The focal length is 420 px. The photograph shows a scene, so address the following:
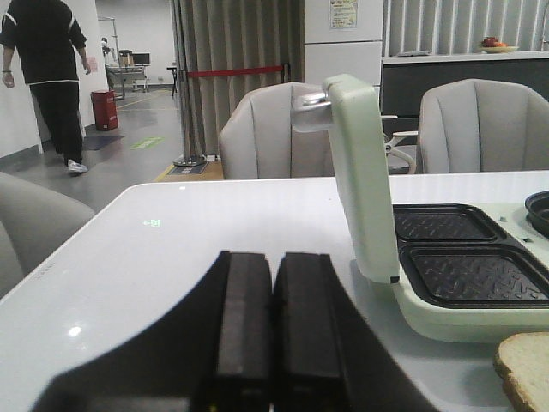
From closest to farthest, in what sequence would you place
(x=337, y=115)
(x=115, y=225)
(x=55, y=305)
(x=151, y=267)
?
(x=337, y=115) < (x=55, y=305) < (x=151, y=267) < (x=115, y=225)

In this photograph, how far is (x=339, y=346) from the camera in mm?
79

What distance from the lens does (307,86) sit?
1.527m

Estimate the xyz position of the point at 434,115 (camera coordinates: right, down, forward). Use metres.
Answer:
(0.499, -0.224, 1.325)

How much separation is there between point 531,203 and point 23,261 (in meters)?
0.763

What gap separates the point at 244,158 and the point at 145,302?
39.25 inches

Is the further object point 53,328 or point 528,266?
point 53,328

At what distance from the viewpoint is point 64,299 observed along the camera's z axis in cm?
50.1

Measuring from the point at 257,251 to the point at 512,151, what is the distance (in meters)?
1.098

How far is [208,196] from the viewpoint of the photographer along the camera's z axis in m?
0.849

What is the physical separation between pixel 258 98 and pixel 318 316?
1441mm

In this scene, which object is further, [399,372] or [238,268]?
[238,268]

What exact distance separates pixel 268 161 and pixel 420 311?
3.848 feet

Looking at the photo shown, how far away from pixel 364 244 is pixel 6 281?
0.596 metres

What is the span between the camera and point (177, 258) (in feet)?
1.944

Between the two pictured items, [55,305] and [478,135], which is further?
[478,135]

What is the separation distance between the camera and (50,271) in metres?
0.570

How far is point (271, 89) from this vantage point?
150.4 centimetres

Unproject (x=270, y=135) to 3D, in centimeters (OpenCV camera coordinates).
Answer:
(-1.6, -18.4, 149.6)

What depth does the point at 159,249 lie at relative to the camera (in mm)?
625

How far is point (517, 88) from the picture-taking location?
53.47 inches

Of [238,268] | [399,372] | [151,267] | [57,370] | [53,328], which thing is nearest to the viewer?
[399,372]

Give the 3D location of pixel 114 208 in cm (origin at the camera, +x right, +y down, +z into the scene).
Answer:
(-30.5, 4.0, 80.2)
